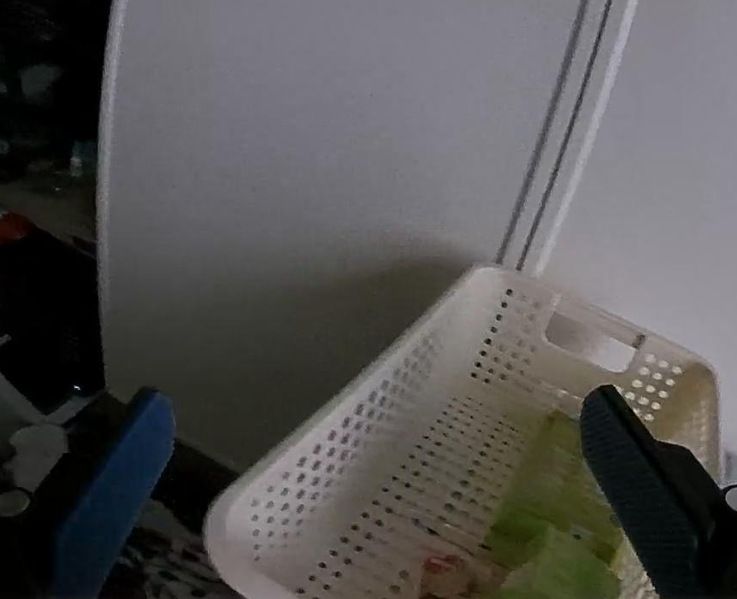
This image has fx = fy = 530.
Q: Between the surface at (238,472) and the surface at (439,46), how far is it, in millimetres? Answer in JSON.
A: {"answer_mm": 558}
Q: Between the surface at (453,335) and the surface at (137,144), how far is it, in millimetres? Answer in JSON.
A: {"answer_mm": 371}
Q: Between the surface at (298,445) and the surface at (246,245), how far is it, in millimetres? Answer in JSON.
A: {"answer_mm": 315}
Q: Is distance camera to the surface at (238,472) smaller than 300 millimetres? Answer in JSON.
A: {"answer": false}
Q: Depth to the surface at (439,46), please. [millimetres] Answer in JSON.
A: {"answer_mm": 343}
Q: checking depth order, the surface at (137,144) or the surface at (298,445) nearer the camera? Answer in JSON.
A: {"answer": "surface at (298,445)"}
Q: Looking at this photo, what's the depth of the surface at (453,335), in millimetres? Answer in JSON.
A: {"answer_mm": 354}
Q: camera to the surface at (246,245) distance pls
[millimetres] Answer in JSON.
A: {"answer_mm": 486}
